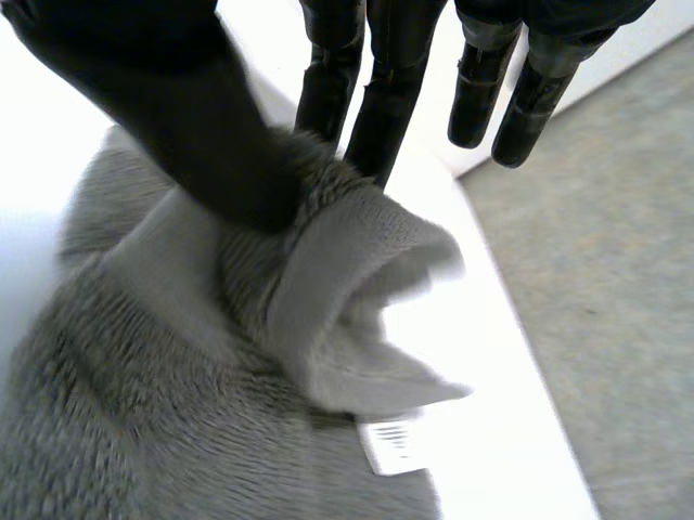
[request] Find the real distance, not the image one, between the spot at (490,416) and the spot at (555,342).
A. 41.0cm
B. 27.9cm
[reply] B.
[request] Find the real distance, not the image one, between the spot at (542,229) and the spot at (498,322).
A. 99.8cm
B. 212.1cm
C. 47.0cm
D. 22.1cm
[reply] D.
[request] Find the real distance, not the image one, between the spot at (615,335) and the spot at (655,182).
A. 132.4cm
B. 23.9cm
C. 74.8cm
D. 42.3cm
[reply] B.
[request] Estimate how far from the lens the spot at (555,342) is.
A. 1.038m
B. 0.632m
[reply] B.
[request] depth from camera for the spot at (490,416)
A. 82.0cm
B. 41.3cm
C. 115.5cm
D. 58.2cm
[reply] B.
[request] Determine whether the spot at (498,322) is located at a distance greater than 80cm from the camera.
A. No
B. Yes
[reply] A.
